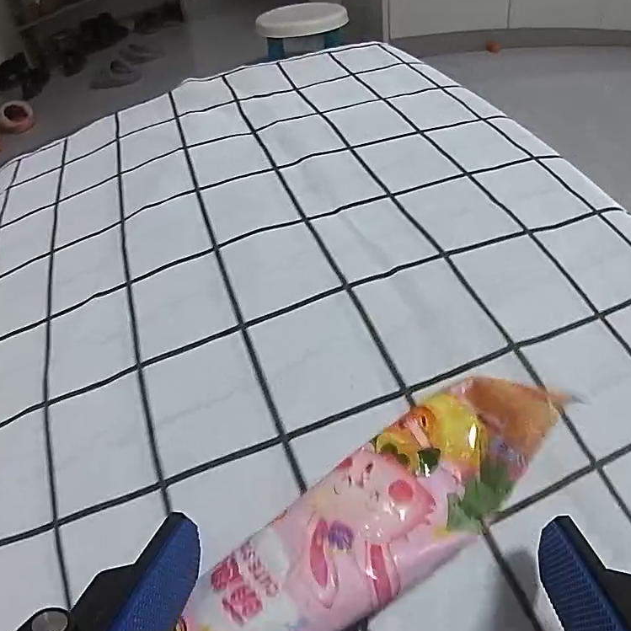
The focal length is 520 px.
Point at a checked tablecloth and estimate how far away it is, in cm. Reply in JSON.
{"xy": [118, 327], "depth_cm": 17.4}
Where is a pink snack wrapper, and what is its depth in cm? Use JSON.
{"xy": [354, 546], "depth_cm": 10.8}
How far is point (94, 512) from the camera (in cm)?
13.3
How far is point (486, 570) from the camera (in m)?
0.122
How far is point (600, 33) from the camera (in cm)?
140.8
